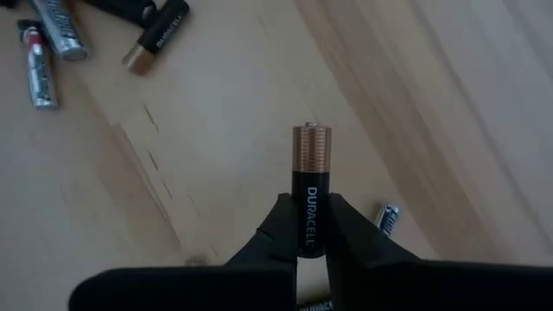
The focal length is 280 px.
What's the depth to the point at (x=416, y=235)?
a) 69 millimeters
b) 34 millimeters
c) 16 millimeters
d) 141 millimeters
d
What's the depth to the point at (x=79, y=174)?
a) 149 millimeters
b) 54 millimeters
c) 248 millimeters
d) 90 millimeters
a
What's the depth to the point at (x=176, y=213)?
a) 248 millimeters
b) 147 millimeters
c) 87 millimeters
b
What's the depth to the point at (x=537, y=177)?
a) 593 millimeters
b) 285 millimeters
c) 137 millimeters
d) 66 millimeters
c
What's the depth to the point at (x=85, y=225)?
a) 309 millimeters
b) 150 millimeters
b
